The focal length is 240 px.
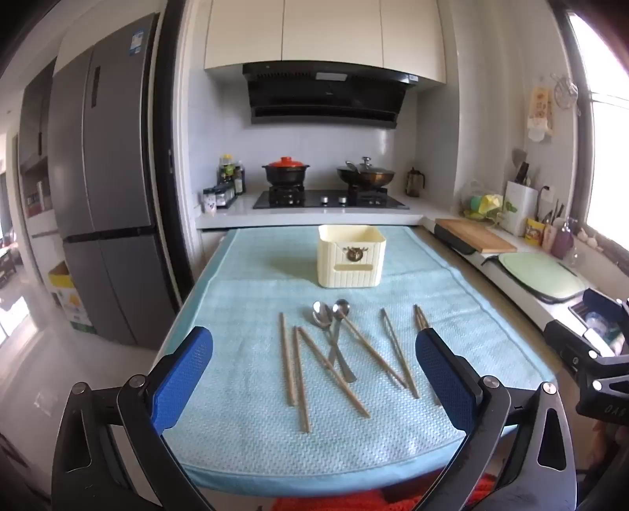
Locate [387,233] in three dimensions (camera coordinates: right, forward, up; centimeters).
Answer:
(31.0, 96.6, 11.2)

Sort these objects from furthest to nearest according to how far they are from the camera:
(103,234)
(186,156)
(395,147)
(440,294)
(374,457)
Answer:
(395,147)
(103,234)
(186,156)
(440,294)
(374,457)

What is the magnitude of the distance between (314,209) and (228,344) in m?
0.75

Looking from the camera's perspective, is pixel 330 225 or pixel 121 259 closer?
pixel 330 225

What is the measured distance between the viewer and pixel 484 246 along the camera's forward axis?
66.6 cm

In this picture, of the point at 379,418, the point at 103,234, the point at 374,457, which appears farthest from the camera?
the point at 103,234

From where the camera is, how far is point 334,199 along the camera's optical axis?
1230 mm

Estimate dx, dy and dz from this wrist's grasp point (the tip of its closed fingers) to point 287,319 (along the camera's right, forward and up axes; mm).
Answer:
(-53, 371, -90)

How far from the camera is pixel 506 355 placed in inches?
14.12

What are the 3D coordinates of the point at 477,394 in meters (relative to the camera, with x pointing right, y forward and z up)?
(0.055, 0.058, -0.045)

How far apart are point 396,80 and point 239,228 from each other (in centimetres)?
107.2

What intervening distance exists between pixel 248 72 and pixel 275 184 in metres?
0.60

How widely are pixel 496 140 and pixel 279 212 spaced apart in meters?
1.16

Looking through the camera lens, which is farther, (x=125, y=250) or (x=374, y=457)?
(x=125, y=250)

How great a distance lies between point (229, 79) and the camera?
1069mm

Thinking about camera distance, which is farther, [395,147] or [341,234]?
[395,147]

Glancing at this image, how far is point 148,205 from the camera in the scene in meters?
0.85

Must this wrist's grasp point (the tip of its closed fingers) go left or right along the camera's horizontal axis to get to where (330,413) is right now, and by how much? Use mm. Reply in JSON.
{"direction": "right", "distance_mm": 27}

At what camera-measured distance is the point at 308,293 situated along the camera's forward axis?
1.926 feet

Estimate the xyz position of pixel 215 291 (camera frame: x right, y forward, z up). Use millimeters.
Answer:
(-245, 579, -80)

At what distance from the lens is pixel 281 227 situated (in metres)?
0.99

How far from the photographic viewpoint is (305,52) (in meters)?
0.83

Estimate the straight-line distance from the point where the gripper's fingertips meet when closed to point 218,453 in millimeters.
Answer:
274

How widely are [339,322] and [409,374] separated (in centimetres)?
18.7

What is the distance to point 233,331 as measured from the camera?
0.46 meters

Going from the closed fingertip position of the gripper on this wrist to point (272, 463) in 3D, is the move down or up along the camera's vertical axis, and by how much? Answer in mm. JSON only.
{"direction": "down", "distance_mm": 225}

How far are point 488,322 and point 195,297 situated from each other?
724 millimetres
